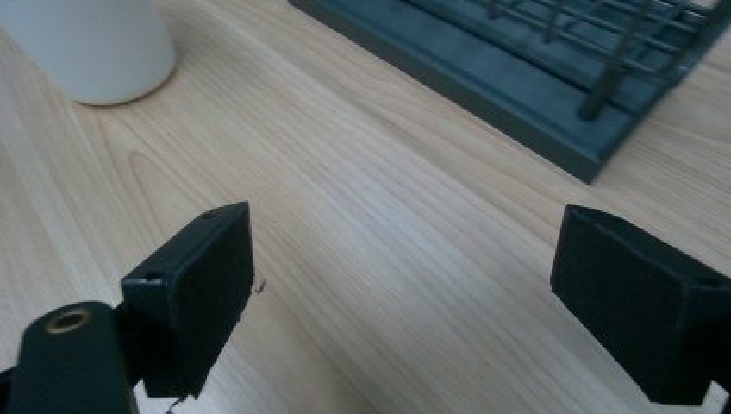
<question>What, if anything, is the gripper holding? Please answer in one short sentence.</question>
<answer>The gripper is not holding anything.</answer>
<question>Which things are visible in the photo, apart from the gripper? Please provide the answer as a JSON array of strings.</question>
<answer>["white cup-like container", "dark wire rack on a flat base", "wood-grain surface"]</answer>
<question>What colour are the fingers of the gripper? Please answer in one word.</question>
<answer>Black</answer>
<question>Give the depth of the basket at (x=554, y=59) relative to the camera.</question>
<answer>about 0.181 m</answer>
